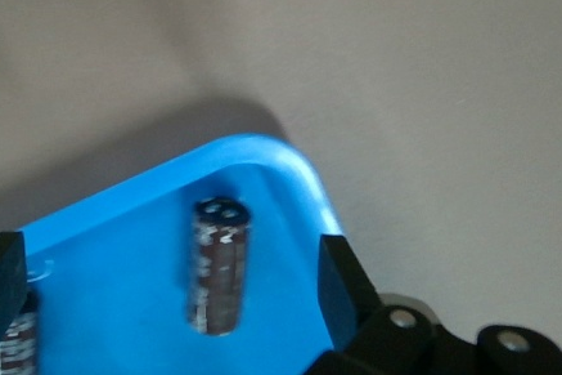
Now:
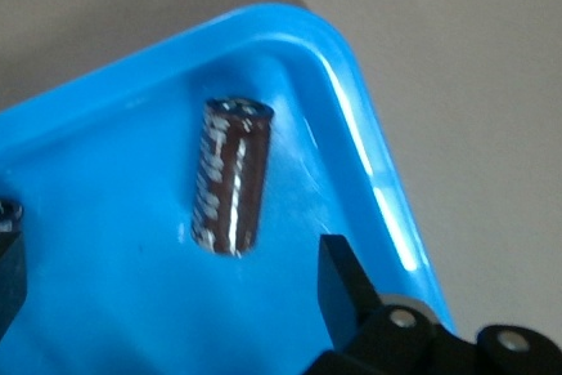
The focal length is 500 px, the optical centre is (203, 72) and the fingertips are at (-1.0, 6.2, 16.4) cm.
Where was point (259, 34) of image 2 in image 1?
[240, 157]
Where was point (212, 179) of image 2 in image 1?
[201, 274]
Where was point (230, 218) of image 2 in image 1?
[218, 305]
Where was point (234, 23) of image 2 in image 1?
[219, 149]
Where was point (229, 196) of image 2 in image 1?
[216, 287]
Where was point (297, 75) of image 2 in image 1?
[274, 184]
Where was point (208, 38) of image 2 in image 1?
[198, 160]
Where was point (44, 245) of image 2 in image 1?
[61, 323]
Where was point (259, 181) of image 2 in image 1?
[242, 274]
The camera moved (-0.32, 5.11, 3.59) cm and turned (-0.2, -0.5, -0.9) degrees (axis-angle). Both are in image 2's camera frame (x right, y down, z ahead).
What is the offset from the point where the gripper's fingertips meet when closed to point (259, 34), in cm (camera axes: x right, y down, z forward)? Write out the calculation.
Match in image 1: (240, 157)
Lens distortion: small
With the camera's turn undone = (240, 157) rotated by (0.2, 0.5, 0.9) degrees = (243, 156)
Shift in y = 156 - 34 = 122 px
Pixels from centre = 156 - 72 = 84 px
Depth = (focal length * move down - pixels from centre * move ahead) / shift = (500 * 5.11 - 84 * 3.59) / 122 = (2555 - 301.56) / 122 = 2253.44 / 122 = 18.5 cm
Right of the camera = (x - centre x) * depth / focal length = (259 - 203) * 18.5 / 500 = 2.1 cm
Down from the camera = (y - centre y) * depth / focal length = (34 - 72) * 18.5 / 500 = -1.4 cm
From the fingertips = (right, down, depth) - fingertips = (2.1, -1.4, 18.5) - (-1.0, 6.2, 16.4) = (3.1, -7.6, 2.1) cm
Between the fingers? no
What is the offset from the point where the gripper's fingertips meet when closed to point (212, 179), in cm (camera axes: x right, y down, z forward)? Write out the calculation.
Match in image 1: (201, 274)
Lens distortion: small
With the camera's turn undone = (201, 274) rotated by (0.2, 0.5, 0.9) degrees = (202, 272)
Shift in y = 272 - 179 = 93 px
Pixels from centre = 272 - 72 = 200 px
Depth = (focal length * move down - pixels from centre * move ahead) / shift = (500 * 5.11 - 200 * 3.59) / 93 = (2555 - 718) / 93 = 1837 / 93 = 19.8 cm
Right of the camera = (x - centre x) * depth / focal length = (212 - 203) * 19.8 / 500 = 0.4 cm
Down from the camera = (y - centre y) * depth / focal length = (179 - 72) * 19.8 / 500 = 4.2 cm
From the fingertips = (right, down, depth) - fingertips = (0.4, 4.2, 19.8) - (-1.0, 6.2, 16.4) = (1.4, -2.0, 3.4) cm
Between the fingers? no
